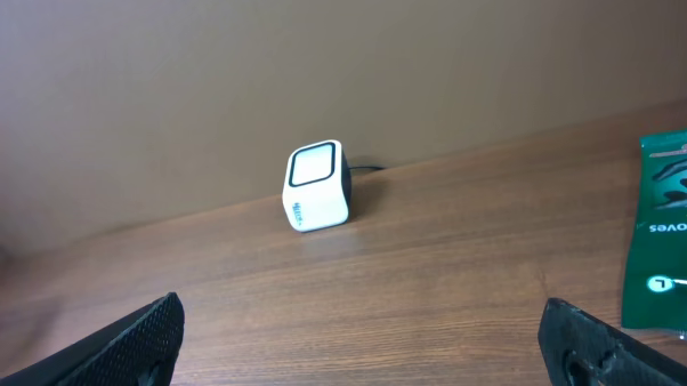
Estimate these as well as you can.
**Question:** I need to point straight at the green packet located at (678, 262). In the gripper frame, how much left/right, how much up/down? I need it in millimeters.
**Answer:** 244 mm right, 105 mm down.

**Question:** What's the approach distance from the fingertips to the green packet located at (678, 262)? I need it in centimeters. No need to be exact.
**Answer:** 16 cm.

